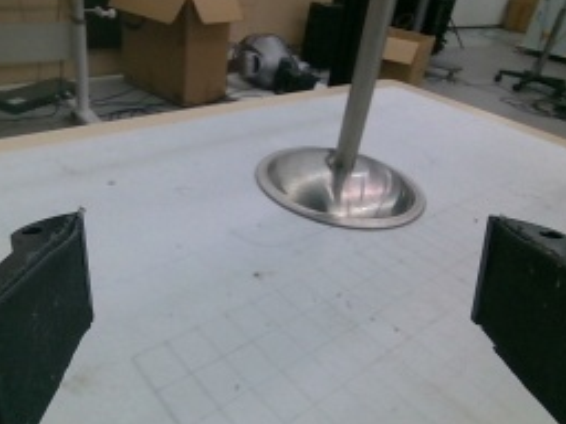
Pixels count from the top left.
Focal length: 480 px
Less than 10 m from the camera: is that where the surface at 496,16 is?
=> Yes
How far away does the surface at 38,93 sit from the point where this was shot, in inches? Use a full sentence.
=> Relative to the camera, the surface at 38,93 sits at a depth of 83.3 in.
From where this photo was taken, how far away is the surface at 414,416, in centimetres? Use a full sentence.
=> The surface at 414,416 sits 23.5 cm from the camera.
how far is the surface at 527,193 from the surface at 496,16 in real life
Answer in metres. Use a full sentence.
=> Taking depth into account, the surface at 496,16 and the surface at 527,193 are 5.567 m apart.
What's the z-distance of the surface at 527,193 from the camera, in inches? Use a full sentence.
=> The surface at 527,193 is at a depth of 19.0 in.
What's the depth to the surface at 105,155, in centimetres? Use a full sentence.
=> The distance from the camera to the surface at 105,155 is 42.0 cm.
